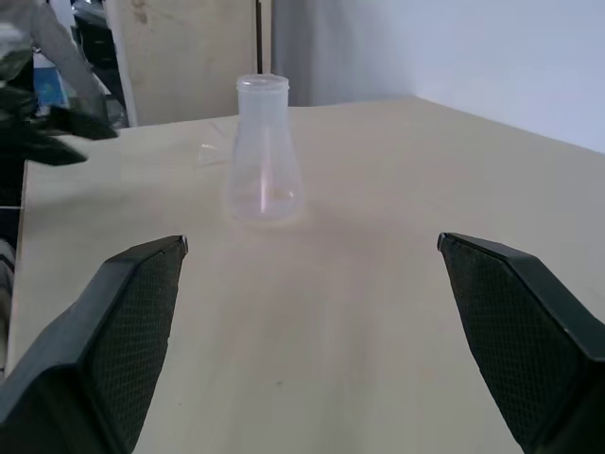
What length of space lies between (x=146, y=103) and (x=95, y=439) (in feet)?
3.138

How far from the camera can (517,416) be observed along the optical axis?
0.225 feet

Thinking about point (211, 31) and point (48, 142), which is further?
point (211, 31)

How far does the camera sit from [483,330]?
3.14 inches

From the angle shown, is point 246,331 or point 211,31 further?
point 211,31

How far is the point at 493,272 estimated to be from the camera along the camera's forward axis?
76 millimetres

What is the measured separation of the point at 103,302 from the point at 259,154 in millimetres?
269

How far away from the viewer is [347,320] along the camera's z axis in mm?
246

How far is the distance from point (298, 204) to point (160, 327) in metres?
0.293

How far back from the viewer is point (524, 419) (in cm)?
6.7

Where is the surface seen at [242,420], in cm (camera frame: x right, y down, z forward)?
(-2.8, 9.7, 18.5)

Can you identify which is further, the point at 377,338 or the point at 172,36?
the point at 172,36

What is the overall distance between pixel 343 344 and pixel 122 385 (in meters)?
0.181

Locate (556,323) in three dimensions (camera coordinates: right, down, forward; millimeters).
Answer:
(42, 16, 61)

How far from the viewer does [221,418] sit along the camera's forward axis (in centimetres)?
18.5

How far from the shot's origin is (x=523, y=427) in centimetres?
6.7

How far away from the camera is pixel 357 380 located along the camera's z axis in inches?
8.17
